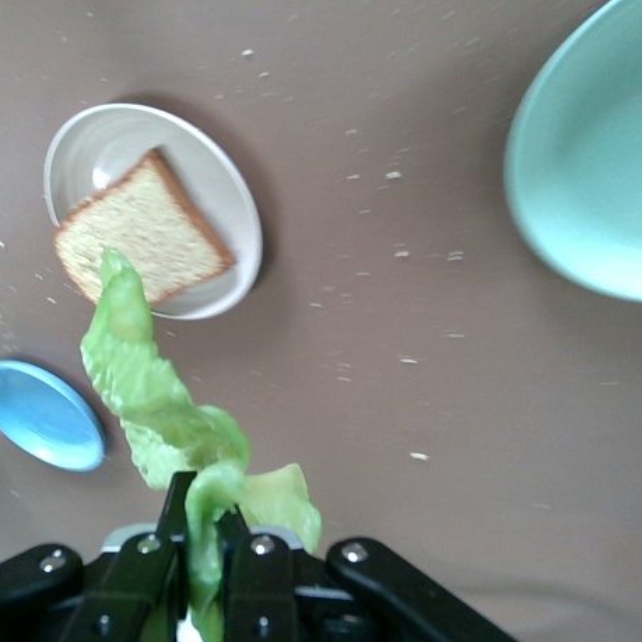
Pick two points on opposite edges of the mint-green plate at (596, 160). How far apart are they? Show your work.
True size ≈ 16.4 cm
Opposite edges: (596, 13), (596, 290)
Apparent size = 290 - 13 = 277 px
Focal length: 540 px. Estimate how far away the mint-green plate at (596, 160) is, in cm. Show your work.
Distance from the camera = focal length * true size / apparent size = 540 * 16.4 / 277 = 32.0 cm
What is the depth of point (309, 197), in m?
0.413
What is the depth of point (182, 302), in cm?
50.1
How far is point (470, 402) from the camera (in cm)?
47.5
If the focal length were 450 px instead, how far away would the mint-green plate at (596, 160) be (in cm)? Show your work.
Distance from the camera = focal length * true size / apparent size = 450 * 16.4 / 277 = 26.6 cm
